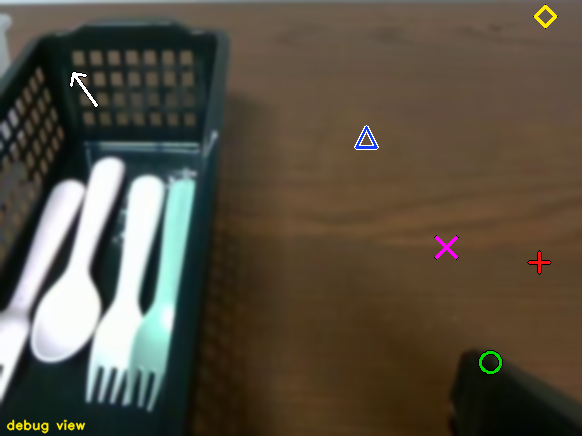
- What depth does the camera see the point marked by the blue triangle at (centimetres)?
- 41 centimetres
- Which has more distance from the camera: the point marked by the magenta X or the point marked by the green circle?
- The point marked by the magenta X
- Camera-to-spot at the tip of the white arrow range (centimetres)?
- 34 centimetres
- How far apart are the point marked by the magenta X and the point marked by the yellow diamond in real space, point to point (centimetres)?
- 34 centimetres
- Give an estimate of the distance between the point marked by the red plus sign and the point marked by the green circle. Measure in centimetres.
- 26 centimetres
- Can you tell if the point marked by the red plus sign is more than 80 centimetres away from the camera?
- No
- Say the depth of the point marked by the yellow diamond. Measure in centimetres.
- 56 centimetres
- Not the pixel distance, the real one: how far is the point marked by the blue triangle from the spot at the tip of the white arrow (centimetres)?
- 21 centimetres
